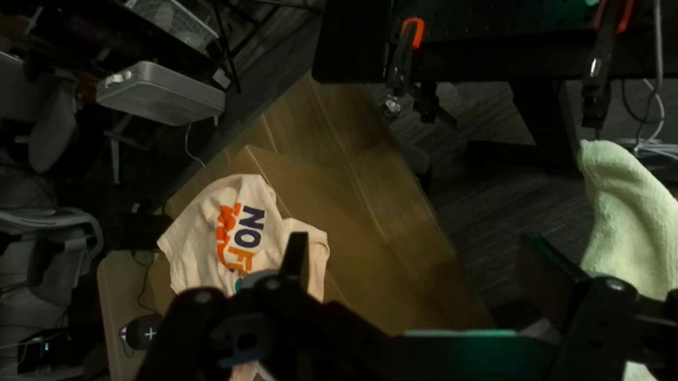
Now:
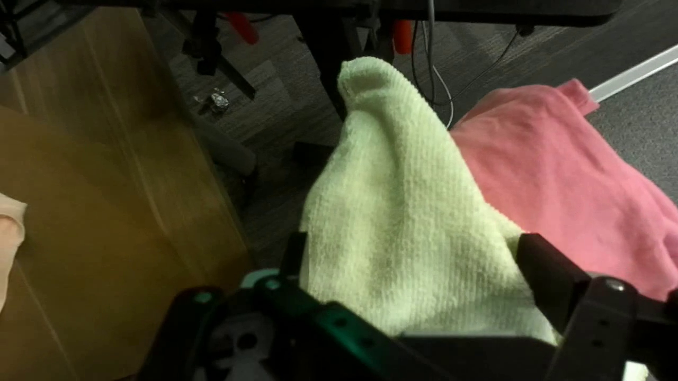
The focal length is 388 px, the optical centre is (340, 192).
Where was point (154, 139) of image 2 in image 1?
[371, 165]
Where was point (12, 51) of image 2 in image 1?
[229, 82]
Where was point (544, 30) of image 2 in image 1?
out of view
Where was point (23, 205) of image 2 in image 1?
[325, 233]
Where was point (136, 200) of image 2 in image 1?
[363, 214]
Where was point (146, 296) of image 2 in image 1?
[391, 293]
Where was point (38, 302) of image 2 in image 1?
[345, 299]
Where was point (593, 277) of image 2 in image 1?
on the gripper
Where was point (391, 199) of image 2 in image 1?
[652, 275]
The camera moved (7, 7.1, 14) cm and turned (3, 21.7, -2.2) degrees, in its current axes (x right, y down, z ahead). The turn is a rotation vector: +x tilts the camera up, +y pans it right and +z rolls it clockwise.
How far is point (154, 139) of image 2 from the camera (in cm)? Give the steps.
Match in image 1: (371, 165)
Lens distortion: small
With the camera's turn undone = (371, 165) rotated by (-3, -21.7, 2.2) degrees = (221, 183)
Disparity in x = 221 − 154 = 67 px
Pixels from centre = 221 − 340 = -119 px
Depth = (focal length × move right − pixels from centre × move ahead) ÷ disparity = (388 × 7 − (-119) × 14) ÷ 67 = (2716 − (-1666)) ÷ 67 = 4382 ÷ 67 = 65.4 cm
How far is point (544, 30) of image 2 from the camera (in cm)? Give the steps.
Match in image 1: out of view, so can't triangulate
Depth by eye ≈ 133.1 cm
